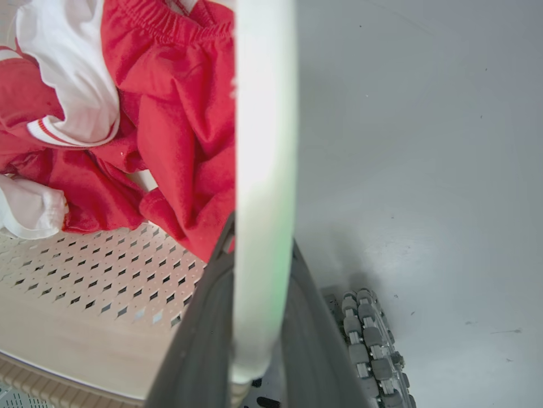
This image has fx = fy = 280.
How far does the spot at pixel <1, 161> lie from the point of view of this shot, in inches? The spot at pixel <1, 161> sits about 7.8 inches away.
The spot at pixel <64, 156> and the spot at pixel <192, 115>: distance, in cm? About 12.5 centimeters.
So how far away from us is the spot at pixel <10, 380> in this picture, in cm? The camera is 11.9 centimeters from the spot at pixel <10, 380>.
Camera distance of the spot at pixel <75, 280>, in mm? It's roughly 184 millimeters from the lens.
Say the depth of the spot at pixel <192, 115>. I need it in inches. I'd estimate 6.8 inches.
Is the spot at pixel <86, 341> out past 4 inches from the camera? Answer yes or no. yes
